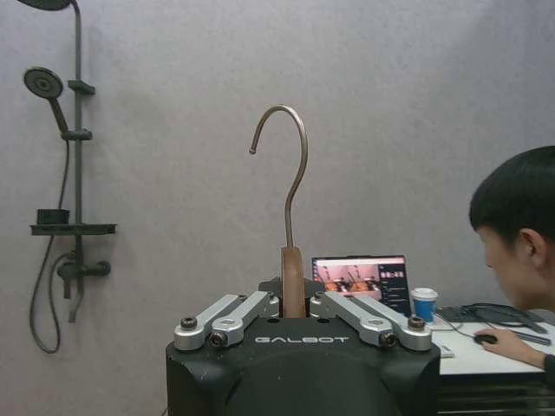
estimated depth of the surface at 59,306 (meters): 1.344
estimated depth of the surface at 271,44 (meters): 1.373
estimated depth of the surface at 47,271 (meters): 1.343
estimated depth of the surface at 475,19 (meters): 1.394
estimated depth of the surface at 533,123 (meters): 1.350
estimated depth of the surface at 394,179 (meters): 1.384
